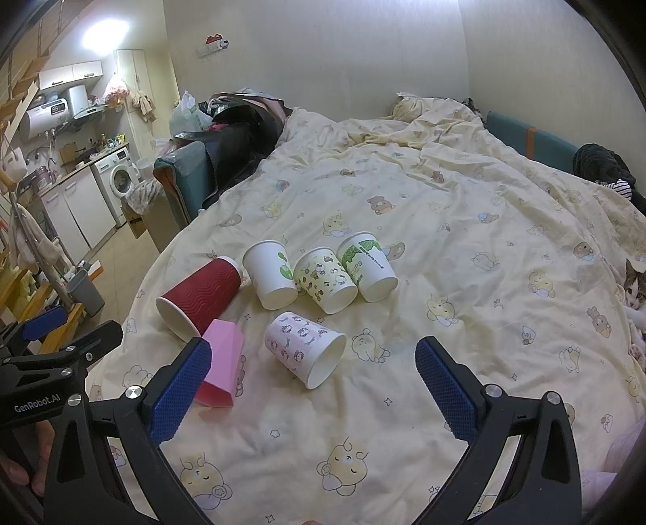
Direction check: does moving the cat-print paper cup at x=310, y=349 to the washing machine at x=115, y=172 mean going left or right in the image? Left.
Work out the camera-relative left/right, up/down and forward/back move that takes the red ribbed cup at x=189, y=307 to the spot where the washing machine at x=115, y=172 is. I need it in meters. 1.995 metres left / 1.098 metres up / 1.638 metres forward.
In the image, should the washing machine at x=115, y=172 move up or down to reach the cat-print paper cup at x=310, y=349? Down.
